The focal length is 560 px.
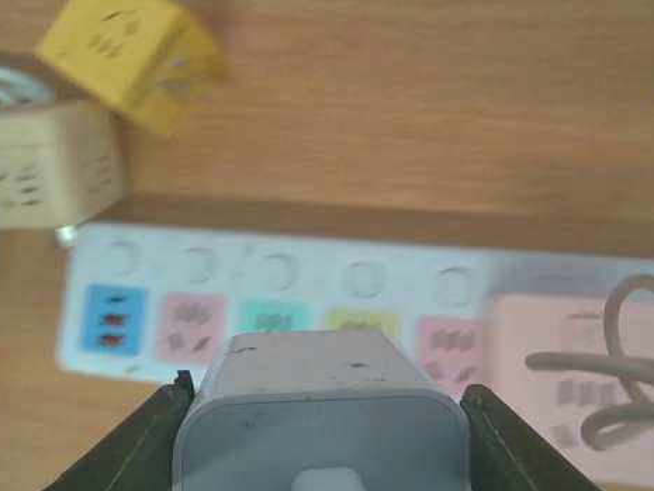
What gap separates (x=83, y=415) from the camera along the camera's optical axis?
1.019ft

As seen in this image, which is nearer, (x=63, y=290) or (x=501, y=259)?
(x=501, y=259)

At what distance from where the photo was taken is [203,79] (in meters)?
0.309

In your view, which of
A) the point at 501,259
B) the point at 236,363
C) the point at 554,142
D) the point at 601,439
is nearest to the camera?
the point at 236,363

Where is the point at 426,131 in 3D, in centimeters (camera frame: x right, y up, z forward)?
(5.3, 6.1, 29.2)

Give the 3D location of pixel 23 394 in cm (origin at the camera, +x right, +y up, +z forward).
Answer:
(-17.5, -8.6, 31.9)

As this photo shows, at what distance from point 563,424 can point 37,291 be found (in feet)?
0.940

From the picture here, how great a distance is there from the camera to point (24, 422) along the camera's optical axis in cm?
31.6

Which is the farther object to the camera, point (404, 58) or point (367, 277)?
point (404, 58)

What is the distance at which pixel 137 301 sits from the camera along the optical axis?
27.9 cm

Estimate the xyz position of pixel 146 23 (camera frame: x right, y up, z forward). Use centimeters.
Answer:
(-8.8, 10.8, 26.3)

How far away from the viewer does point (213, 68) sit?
31.1 centimetres

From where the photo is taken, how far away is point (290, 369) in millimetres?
93

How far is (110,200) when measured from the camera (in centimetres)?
29.6

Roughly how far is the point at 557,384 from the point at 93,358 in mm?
217

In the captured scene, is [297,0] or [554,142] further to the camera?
[297,0]

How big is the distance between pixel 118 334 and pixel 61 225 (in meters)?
0.061

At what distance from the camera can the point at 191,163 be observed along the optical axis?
0.314 metres

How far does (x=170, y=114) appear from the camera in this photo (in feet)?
0.991

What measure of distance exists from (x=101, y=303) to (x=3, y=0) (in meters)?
0.224

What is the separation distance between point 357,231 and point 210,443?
0.219 metres

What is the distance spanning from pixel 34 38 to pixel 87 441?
0.249m

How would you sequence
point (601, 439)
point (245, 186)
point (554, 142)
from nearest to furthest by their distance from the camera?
point (601, 439), point (554, 142), point (245, 186)
